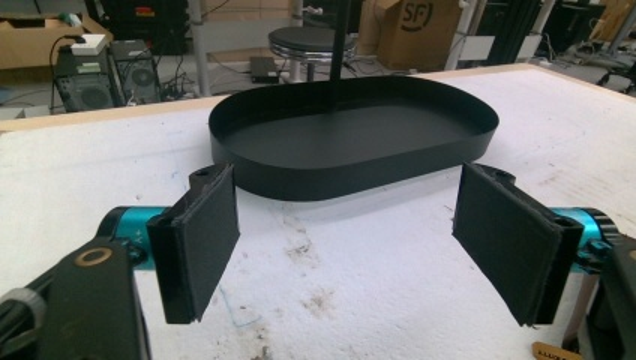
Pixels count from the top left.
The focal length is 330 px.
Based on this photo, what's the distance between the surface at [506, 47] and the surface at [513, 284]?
5.0 ft
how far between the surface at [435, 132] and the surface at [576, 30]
12.8 ft
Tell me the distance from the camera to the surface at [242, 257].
0.7 ft
